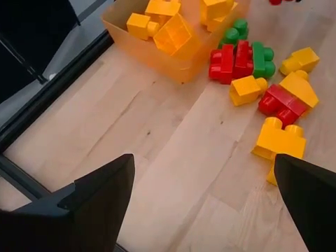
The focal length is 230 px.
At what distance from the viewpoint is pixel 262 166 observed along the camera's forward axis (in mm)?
317

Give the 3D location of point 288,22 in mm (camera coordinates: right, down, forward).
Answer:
(240, -208, 436)

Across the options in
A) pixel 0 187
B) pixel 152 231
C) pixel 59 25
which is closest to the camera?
pixel 152 231

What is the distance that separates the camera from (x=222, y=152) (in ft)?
1.083

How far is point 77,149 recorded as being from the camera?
35.4 centimetres

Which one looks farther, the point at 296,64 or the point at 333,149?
the point at 296,64

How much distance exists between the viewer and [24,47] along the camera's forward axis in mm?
1246

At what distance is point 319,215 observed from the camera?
72 mm

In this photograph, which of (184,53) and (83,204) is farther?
(184,53)

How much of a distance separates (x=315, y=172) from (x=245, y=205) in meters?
0.239

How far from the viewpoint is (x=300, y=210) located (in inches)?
3.26

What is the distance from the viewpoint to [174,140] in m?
0.346

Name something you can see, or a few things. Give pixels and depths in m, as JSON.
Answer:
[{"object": "orange tray", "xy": [132, 38], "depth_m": 0.370}]

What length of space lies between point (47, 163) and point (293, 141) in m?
0.357

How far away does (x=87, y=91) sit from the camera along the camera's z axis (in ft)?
1.309

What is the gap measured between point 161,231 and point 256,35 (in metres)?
0.381

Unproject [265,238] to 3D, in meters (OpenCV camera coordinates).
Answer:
(0.123, 0.142, 0.276)

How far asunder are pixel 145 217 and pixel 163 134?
0.400ft
